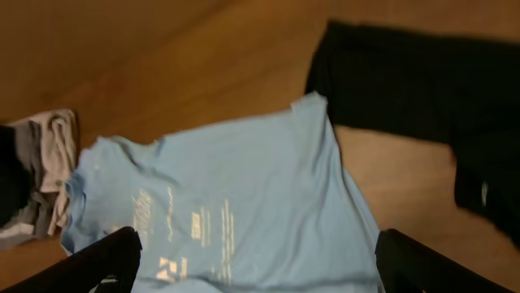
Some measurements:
- How far do the fingertips need to slide left or right to match up with the light blue T-shirt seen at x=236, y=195?
1. right 3.7 cm 2. left 3.7 cm
- 2
- Please tell me how far I should go up or down in the gripper's own frame to center on the black garment seen at x=412, y=85. Report lengths in centimetres.
- Up 0.4 cm
- sideways move needed to align with the black garment seen at x=412, y=85?
1. left 19.2 cm 2. right 19.2 cm
- 2
- how far ahead along the gripper direction is the black garment seen at x=412, y=85
1. 47.4 cm 2. 14.1 cm 3. 25.9 cm
- 3
- distance from camera to the light blue T-shirt?
1. 21.8 cm 2. 43.3 cm
- 2
